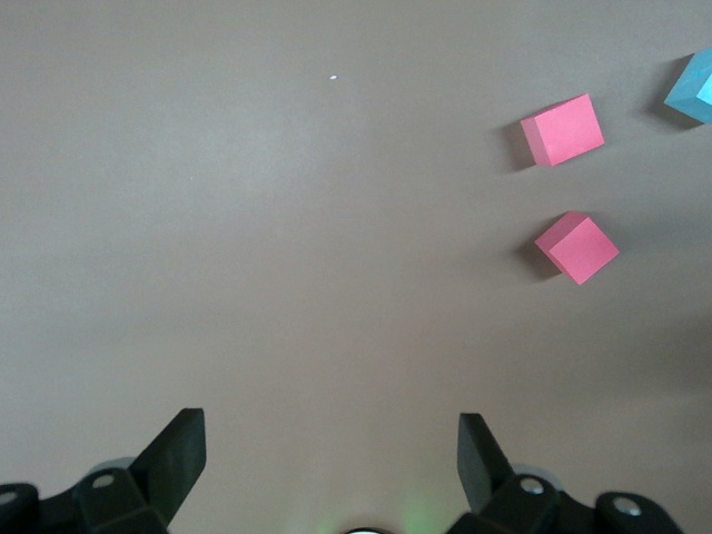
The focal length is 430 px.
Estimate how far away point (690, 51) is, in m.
0.50
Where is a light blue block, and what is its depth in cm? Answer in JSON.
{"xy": [691, 95], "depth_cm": 47.0}
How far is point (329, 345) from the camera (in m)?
0.63
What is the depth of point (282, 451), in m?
0.69
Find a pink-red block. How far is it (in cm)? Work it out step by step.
Pixel: (574, 244)
Endpoints: (555, 222), (597, 270)
Span in the image = sqrt((597 - 555)^2 + (270 - 222)^2) = 64 px
True span ≈ 7.8 cm
Distance = focal length * true span / span in the image = 430 * 7.8 / 64 = 52.4 cm
